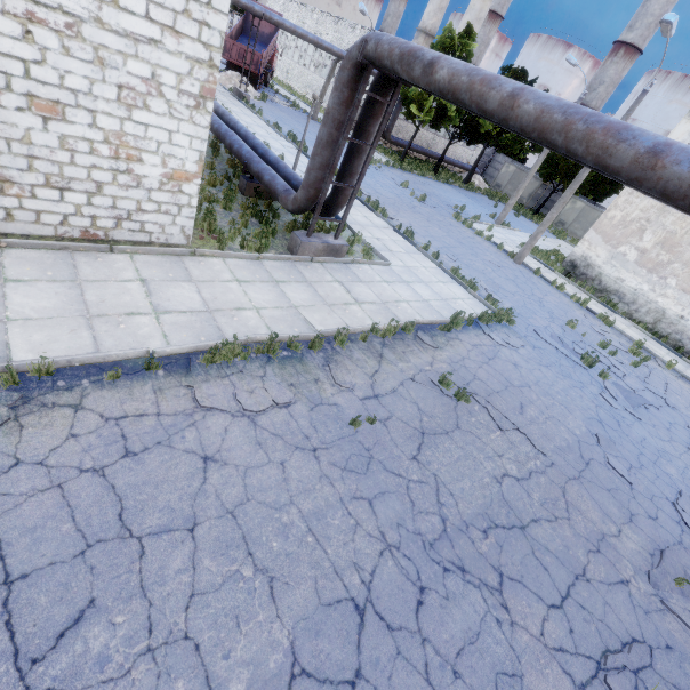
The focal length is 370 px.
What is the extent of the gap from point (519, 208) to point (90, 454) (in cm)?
4337

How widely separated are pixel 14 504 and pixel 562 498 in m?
8.40

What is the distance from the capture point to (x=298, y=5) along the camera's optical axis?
4041 cm

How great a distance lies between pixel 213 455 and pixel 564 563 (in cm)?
576

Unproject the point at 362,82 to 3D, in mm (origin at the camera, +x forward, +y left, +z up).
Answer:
(8128, -387, 5862)

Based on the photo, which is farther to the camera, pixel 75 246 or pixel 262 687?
pixel 75 246

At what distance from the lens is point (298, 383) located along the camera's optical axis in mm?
6630

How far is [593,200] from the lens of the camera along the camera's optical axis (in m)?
43.6

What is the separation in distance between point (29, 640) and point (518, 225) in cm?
3563

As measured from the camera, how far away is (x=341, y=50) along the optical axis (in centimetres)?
2662

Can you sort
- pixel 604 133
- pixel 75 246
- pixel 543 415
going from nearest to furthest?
1. pixel 604 133
2. pixel 75 246
3. pixel 543 415

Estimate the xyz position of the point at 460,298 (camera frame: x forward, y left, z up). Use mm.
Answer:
(13052, -4097, 1643)

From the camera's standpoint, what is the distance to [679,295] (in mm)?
19014

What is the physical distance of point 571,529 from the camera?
660 cm

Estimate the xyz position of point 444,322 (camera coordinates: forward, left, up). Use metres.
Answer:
(10.92, -2.95, 0.66)

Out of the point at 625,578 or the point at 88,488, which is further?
the point at 625,578

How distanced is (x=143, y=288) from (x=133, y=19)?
167 inches

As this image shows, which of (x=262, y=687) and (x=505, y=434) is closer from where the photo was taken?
(x=262, y=687)

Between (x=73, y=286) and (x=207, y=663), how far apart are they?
5.97 m

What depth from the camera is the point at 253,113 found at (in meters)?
23.8

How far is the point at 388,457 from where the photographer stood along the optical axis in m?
6.16

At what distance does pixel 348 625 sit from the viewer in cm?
409

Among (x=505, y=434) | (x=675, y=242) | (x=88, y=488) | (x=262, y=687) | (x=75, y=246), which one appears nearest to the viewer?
(x=262, y=687)
